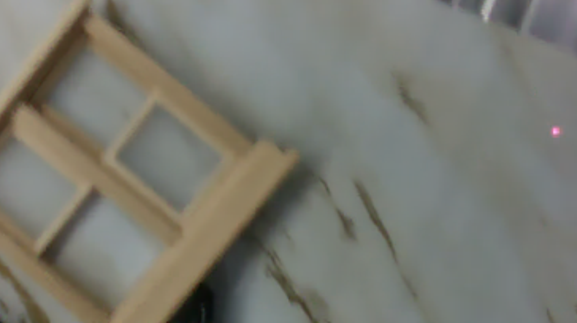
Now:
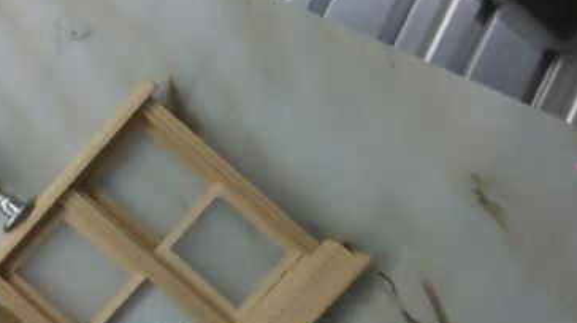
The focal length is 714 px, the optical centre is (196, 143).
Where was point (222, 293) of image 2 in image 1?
[165, 199]
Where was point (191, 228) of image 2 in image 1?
[132, 136]
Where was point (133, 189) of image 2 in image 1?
[77, 101]
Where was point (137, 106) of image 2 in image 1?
[75, 18]
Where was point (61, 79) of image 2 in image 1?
[4, 0]
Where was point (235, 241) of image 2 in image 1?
[175, 146]
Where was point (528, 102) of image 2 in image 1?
[447, 1]
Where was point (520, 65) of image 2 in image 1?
out of view
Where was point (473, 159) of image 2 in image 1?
[396, 57]
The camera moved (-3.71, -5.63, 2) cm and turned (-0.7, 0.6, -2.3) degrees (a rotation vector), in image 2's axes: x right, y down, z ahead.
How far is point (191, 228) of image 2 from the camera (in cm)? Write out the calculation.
Match in image 1: (132, 136)
Lens distortion: small
With the camera's turn undone = (132, 136) rotated by (0.7, -0.6, 2.3) degrees = (125, 125)
Shift in y = 125 - 228 = -103 px
Pixels from centre = 125 - 143 = -18 px
Depth = (focal length * move down - pixels from centre * move ahead) / shift = (714 * (-5.63) - (-18) * 2) / (-103) = (-4019.82 - (-36)) / (-103) = -3983.82 / (-103) = 38.7 cm
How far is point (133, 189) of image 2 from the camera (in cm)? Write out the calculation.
Match in image 1: (77, 101)
Lens distortion: small
With the camera's turn undone = (77, 101) rotated by (0.7, -0.6, 2.3) degrees = (71, 87)
Shift in y = 87 - 189 = -102 px
Pixels from centre = 87 - 143 = -56 px
Depth = (focal length * move down - pixels from centre * move ahead) / shift = (714 * (-5.63) - (-56) * 2) / (-102) = (-4019.82 - (-112)) / (-102) = -3907.82 / (-102) = 38.3 cm
